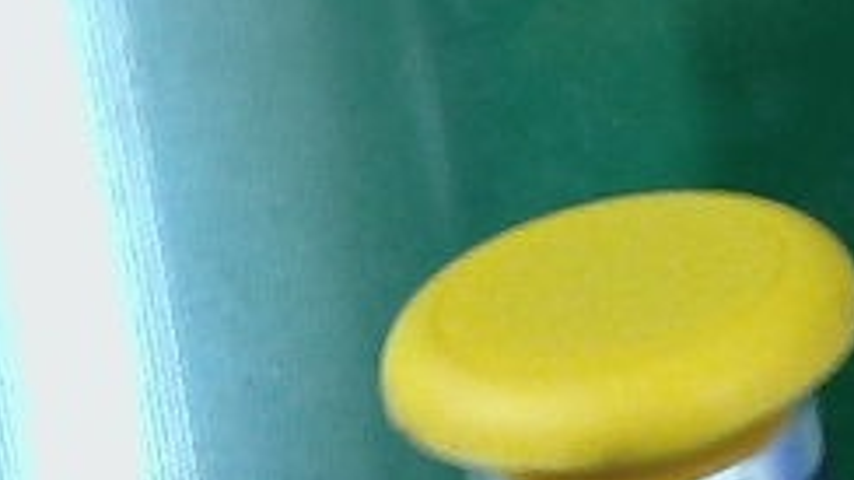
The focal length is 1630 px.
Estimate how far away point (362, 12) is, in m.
0.18
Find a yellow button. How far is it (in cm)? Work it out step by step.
Location: (610, 348)
Opposite edges: (386, 345), (852, 345)
Apparent span = 852 - 386 = 466 px
Physical span: about 4.2 cm
Depth = focal length * physical span / apparent span = 1630 * 4.2 / 466 = 14.7 cm
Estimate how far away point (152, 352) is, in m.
0.19
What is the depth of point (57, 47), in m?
0.18
